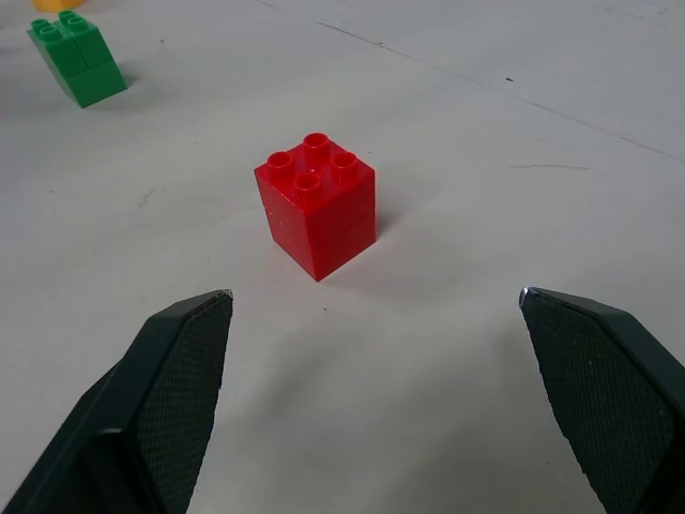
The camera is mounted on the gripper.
Question: Pick the farther one: point (247, 261) or point (346, 473). Reply in plain English.
Answer: Point (247, 261) is the more distant one.

Question: Guess how far point (323, 304) is from the lens. [inches] No need to be exact. Reply in plain English.
Answer: About 6 inches.

Question: Checking: how far is point (137, 356) from my camera right now? [inches] No need to be exact. Reply in plain English.
Answer: The camera is 3 inches from point (137, 356).

Question: Find the distance between point (74, 90) and point (147, 353). [inches] No need to be exact. Reply in plain English.
Answer: Roughly 9 inches in a straight line.

Question: Is point (147, 353) set back farther from the camera than point (74, 90)?
Answer: No.

